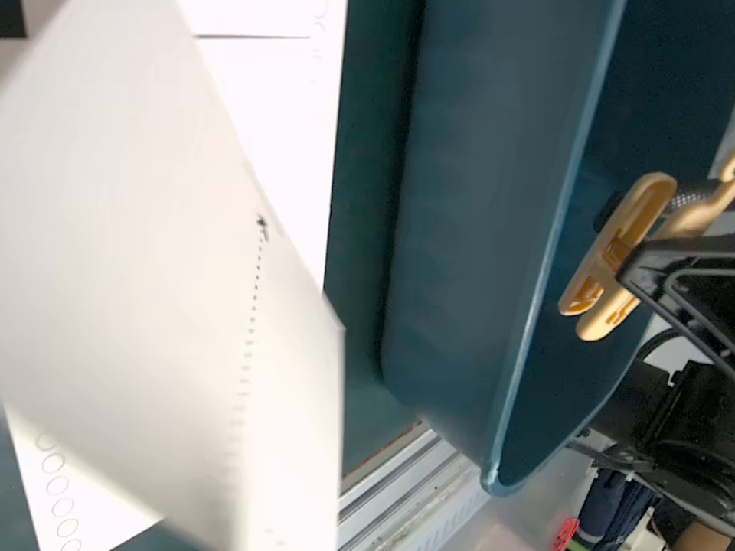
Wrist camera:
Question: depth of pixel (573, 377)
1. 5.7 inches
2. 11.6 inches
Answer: 2

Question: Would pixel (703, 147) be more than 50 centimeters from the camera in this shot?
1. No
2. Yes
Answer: 1

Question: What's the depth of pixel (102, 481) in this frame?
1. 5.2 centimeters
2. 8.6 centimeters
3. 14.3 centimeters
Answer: 3

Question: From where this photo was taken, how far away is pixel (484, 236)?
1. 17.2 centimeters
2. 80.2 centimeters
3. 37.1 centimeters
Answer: 1

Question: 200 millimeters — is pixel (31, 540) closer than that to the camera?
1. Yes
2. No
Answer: 1

